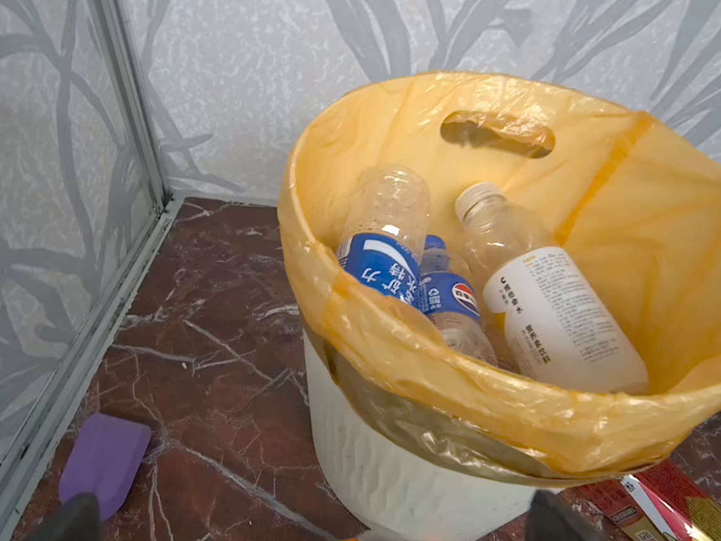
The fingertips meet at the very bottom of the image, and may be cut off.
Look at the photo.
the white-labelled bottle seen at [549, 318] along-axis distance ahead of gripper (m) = 0.17
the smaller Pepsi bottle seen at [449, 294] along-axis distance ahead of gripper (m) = 0.20
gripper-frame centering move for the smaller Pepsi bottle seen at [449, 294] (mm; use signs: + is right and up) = 101, -60
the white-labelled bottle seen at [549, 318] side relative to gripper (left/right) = right
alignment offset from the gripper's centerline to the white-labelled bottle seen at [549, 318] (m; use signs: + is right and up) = 0.16, -0.06
